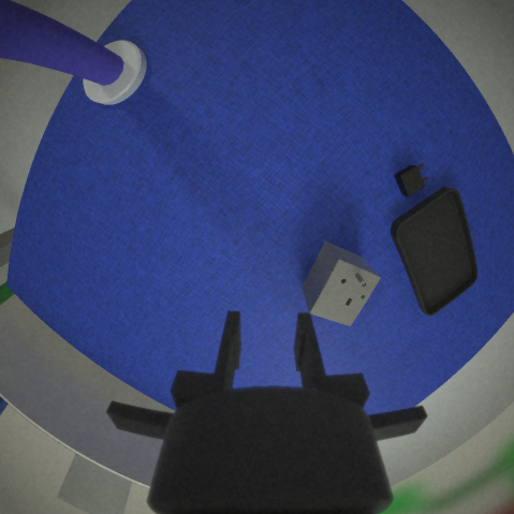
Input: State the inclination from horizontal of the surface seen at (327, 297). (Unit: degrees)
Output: 0
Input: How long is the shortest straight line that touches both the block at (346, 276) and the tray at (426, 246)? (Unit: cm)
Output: 5.2
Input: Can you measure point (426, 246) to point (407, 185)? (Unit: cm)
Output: 10.7
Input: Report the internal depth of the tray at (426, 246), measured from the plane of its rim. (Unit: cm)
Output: 1.4
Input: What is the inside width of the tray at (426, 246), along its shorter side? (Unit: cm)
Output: 11.8
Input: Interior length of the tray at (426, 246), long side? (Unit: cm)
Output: 17.8
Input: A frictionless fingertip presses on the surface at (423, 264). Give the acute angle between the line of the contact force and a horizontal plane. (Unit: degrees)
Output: 90
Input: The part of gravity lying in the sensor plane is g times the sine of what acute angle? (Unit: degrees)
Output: 21
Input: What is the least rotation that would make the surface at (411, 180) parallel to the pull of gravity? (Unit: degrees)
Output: 90
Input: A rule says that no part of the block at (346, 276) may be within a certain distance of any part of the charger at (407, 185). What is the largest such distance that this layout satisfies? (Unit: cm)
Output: 10.3
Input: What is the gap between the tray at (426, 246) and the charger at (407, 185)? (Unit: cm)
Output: 2.3
